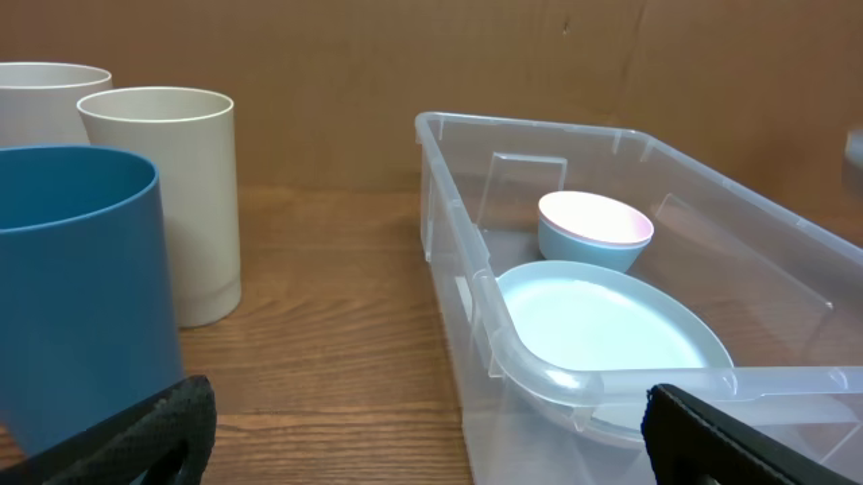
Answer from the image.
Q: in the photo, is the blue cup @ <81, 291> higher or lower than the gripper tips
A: higher
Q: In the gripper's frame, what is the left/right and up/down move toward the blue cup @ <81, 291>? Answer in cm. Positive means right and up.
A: (-14.6, -2.5)
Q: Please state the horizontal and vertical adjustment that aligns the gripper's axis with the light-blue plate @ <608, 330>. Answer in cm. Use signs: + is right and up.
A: (+15.0, -15.8)
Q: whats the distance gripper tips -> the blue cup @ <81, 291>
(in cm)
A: 16.9
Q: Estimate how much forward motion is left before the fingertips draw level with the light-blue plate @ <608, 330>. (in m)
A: 0.232
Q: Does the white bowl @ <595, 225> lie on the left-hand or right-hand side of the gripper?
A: right
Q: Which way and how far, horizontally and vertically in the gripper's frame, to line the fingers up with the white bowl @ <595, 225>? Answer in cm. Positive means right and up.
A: (+16.4, -10.6)
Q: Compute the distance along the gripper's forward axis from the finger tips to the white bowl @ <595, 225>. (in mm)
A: 336
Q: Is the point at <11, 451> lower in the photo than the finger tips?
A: yes
